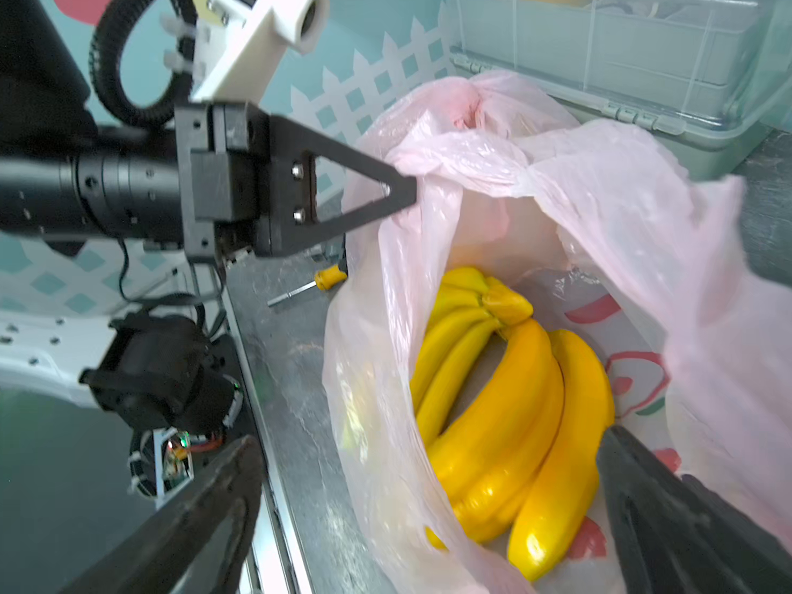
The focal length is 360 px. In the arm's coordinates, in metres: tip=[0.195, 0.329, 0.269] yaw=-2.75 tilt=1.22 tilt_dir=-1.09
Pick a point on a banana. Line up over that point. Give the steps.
Banana: at (502, 396)
Where the gripper would land: (503, 567)
Error right in the image ~ 0.018 m
Error up in the image ~ 0.087 m
Image right, in the arm's axes = (cos(yaw), sin(yaw)) = (cos(-2.75), sin(-2.75)) = (-0.924, -0.382)
Image up, in the arm's axes = (-sin(yaw), cos(yaw)) = (0.382, -0.924)
Move = error right * image right + error up * image up = 0.018 * (-0.924, -0.382) + 0.087 * (0.382, -0.924) = (0.017, -0.087) m
Target = tip + move = (0.195, 0.329) + (0.017, -0.087) = (0.212, 0.242) m
Distance to move = sqrt(0.017**2 + (-0.087)**2) = 0.089 m
Lined up to begin with (within 0.02 m)? 0.089 >= 0.02, so no
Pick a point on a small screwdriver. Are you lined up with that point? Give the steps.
Small screwdriver: at (327, 278)
Where the gripper would land: (503, 567)
Error right in the image ~ -0.199 m
Error up in the image ~ 0.294 m
Image right, in the arm's axes = (cos(yaw), sin(yaw)) = (cos(-2.75), sin(-2.75)) = (-0.924, -0.382)
Image up, in the arm's axes = (-sin(yaw), cos(yaw)) = (0.382, -0.924)
Move = error right * image right + error up * image up = -0.199 * (-0.924, -0.382) + 0.294 * (0.382, -0.924) = (0.296, -0.196) m
Target = tip + move = (0.195, 0.329) + (0.296, -0.196) = (0.491, 0.133) m
Distance to move = sqrt(0.296**2 + (-0.196)**2) = 0.355 m
Lined up (within 0.02 m)? 0.355 >= 0.02, so no
